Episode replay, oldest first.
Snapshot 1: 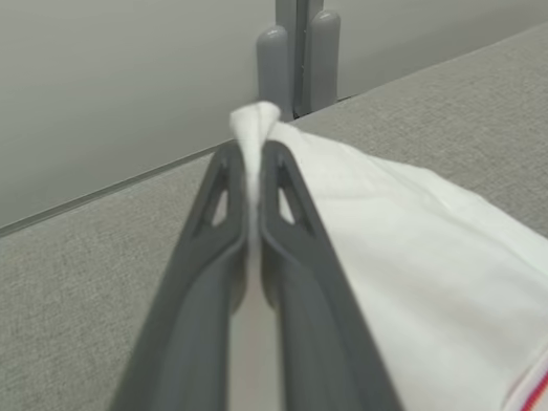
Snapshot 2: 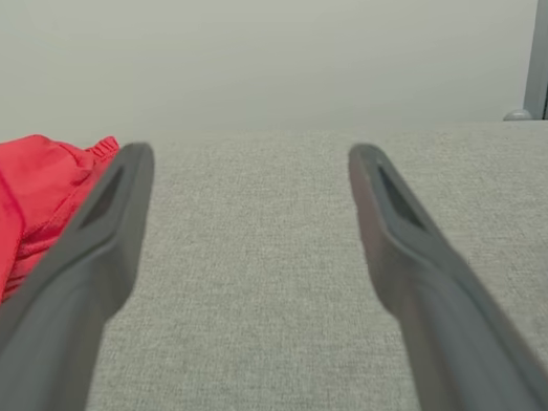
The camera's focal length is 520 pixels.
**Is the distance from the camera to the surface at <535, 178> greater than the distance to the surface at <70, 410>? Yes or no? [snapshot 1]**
yes

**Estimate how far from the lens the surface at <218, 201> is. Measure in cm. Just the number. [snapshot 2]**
36.8

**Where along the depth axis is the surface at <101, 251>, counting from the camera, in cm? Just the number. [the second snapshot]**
8.2

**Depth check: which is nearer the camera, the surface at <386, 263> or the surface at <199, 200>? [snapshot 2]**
surface at <386, 263>

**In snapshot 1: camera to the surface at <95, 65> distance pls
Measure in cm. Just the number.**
49.7

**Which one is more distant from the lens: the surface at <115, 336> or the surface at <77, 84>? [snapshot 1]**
surface at <77, 84>

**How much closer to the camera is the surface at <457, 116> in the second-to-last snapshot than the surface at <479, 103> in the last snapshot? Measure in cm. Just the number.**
39.7

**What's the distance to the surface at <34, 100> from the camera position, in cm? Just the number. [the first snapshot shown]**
49.8

